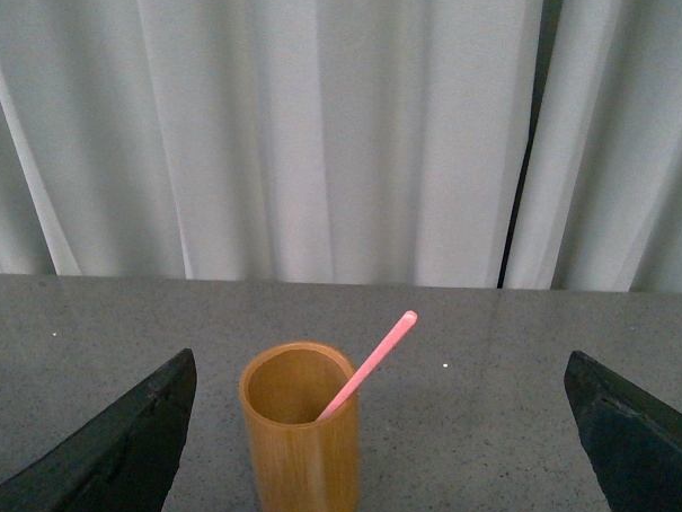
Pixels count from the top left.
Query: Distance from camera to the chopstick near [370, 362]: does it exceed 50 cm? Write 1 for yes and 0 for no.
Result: 0
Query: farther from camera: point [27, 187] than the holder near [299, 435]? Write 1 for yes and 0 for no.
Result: 1
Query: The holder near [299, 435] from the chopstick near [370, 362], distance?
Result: 6.6 cm.
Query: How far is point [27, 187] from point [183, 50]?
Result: 32.7 cm.
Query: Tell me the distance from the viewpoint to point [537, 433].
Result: 41.9 cm.
